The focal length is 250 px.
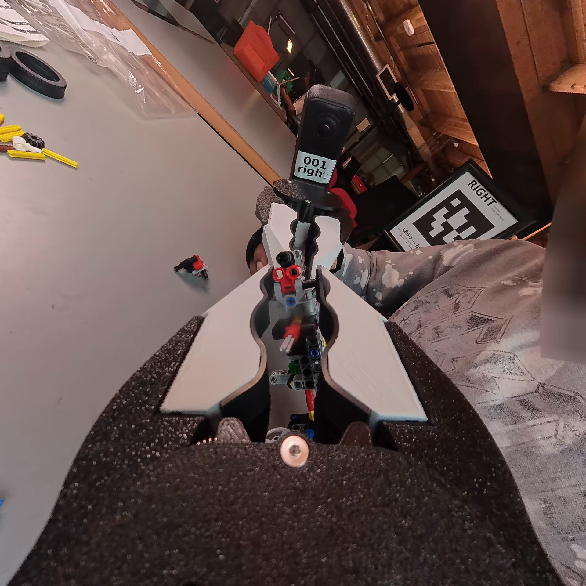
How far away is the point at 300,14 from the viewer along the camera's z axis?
14.270ft

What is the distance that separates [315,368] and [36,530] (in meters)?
0.14

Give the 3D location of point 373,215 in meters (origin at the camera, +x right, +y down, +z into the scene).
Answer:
(0.396, -0.381, 1.214)

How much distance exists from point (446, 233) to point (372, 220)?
47.9cm

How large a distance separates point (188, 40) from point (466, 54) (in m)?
4.12

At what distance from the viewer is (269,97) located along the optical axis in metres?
2.41

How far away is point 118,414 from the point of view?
2.44 inches

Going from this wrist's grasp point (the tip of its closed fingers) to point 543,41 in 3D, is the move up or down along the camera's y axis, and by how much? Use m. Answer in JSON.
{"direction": "up", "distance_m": 2.879}

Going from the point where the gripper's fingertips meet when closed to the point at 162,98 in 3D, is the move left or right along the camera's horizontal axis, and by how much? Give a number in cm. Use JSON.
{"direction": "left", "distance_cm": 22.6}

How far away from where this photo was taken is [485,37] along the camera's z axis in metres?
2.89

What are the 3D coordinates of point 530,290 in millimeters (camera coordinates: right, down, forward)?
(272, -3, 282)

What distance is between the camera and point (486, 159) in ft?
13.00

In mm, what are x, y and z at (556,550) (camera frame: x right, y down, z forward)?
(186, 182, 174)

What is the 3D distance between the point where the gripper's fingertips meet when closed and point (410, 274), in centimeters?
36.0

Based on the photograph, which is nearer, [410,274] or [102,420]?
[102,420]

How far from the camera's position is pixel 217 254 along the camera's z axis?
0.32 metres

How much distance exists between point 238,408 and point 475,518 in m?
0.05

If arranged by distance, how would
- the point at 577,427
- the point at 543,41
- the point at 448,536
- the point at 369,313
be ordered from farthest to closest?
the point at 543,41
the point at 577,427
the point at 369,313
the point at 448,536

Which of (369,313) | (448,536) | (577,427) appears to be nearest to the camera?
(448,536)

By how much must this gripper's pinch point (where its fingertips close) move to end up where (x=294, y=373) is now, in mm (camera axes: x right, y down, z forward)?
(1, 66, 7)

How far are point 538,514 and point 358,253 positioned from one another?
38.3cm

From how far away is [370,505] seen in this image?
1.74 inches

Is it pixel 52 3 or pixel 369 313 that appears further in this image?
pixel 52 3

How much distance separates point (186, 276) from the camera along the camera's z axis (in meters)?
0.26

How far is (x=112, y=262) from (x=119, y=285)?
23 millimetres

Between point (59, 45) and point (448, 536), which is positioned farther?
point (59, 45)

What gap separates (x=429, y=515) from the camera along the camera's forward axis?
0.04 meters
